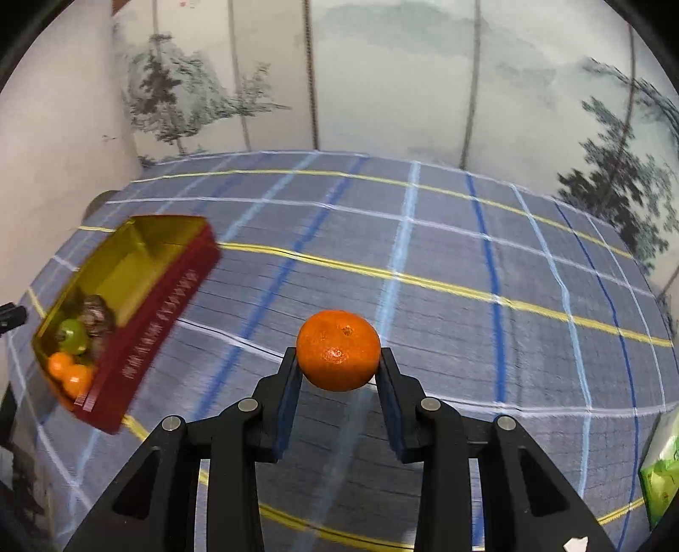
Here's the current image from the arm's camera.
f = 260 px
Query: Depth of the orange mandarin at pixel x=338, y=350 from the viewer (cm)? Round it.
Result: 10 cm
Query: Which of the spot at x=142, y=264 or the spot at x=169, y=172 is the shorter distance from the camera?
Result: The spot at x=142, y=264
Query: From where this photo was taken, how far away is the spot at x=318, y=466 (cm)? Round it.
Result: 14 cm
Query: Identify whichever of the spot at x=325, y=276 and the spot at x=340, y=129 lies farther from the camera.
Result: The spot at x=340, y=129
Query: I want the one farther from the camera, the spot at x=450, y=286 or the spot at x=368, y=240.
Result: The spot at x=368, y=240
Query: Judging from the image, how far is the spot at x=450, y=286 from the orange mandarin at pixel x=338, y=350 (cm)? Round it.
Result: 17 cm
